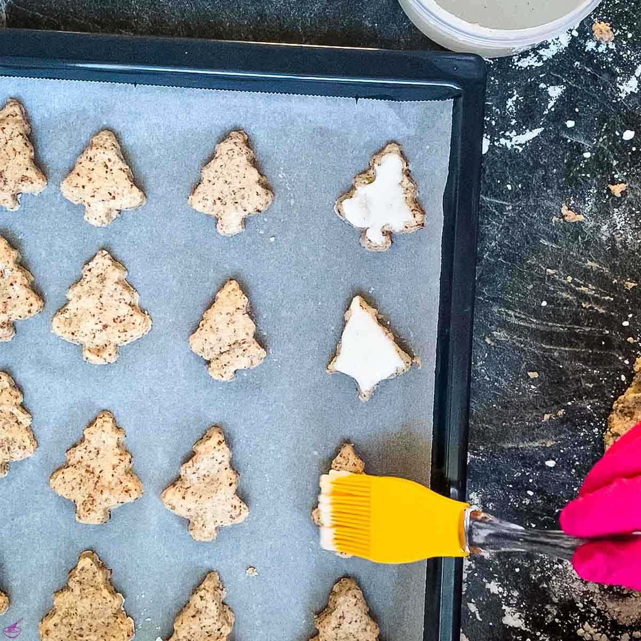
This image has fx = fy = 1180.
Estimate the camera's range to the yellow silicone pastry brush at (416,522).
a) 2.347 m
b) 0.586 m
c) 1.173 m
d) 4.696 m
b)
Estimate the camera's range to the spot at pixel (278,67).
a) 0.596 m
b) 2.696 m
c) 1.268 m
a)
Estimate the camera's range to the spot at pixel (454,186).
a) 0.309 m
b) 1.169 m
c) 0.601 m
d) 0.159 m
c)
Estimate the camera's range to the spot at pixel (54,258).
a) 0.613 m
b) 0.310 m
a)
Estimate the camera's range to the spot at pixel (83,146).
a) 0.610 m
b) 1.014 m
a)
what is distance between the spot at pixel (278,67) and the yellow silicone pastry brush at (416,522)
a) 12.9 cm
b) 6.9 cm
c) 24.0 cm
c)
